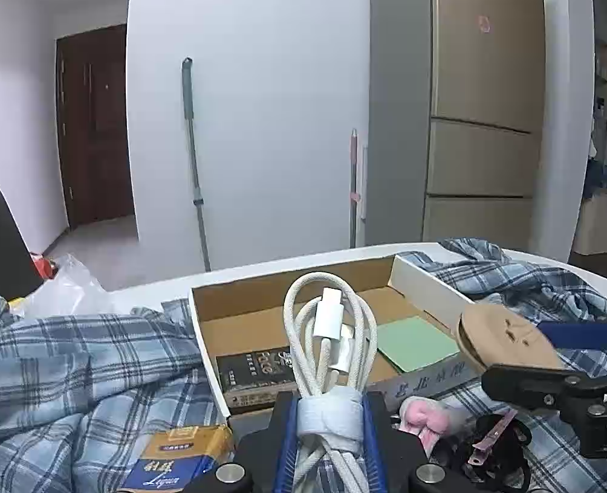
**What's the camera depth reading for the point at [280, 20]?**
127.1 centimeters, roughly.

**What's the z-distance of the point at [483, 181] from the camera?**
Depth: 116.1 centimeters.

**Am I right that the point at [239, 261] is closer to the camera than the point at [251, 43], or not?**
no

**nearer the camera? the point at [100, 386] or the point at [49, 463]**
The closer one is the point at [49, 463].

**How far does the point at [483, 469] lie from the point of view of this shot?**
Approximately 17.7 centimeters.

**Length of the straight line joining the point at [100, 386] and the point at [280, 20]?**
That's roughly 143.8 centimeters.

